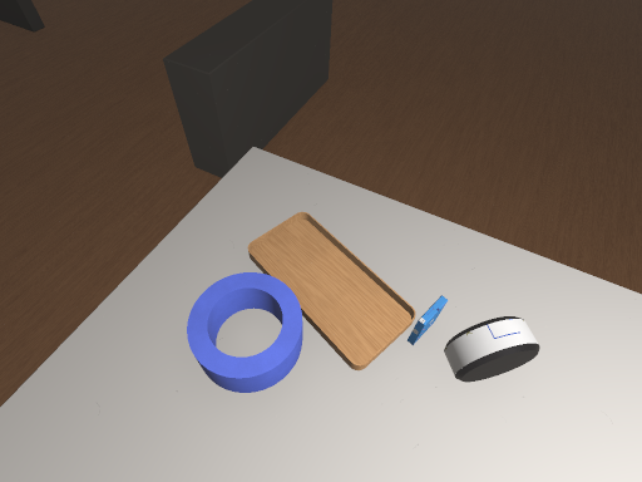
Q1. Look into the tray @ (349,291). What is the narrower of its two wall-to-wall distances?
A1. 3.8 in.

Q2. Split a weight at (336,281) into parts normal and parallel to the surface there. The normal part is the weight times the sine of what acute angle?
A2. 90 degrees.

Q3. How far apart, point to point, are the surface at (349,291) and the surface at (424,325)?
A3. 4.3 in.

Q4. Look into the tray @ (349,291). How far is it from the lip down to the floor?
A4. 0.6 in.

